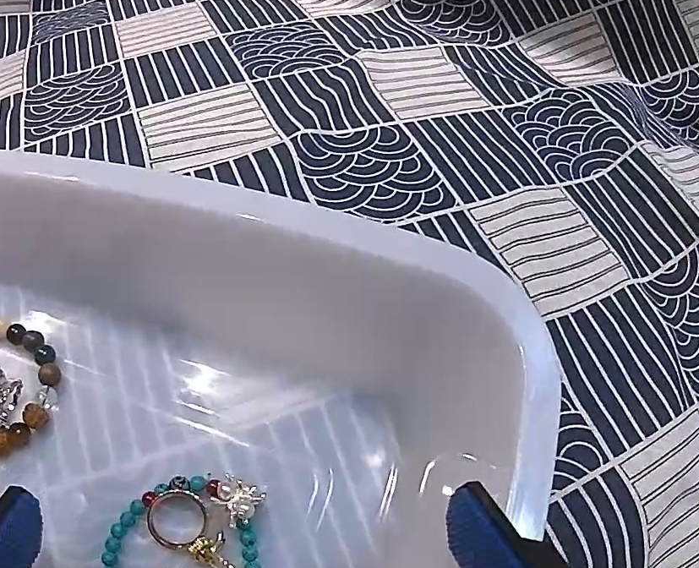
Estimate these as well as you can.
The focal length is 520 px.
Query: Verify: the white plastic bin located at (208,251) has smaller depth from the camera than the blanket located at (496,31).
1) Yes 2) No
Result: 1) Yes
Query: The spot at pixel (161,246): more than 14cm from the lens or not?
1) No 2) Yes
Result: 2) Yes
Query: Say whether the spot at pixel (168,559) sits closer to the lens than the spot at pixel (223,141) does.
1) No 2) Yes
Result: 2) Yes
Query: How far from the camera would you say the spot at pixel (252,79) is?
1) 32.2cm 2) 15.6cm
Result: 1) 32.2cm
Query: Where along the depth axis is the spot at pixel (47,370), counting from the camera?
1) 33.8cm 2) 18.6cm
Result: 2) 18.6cm
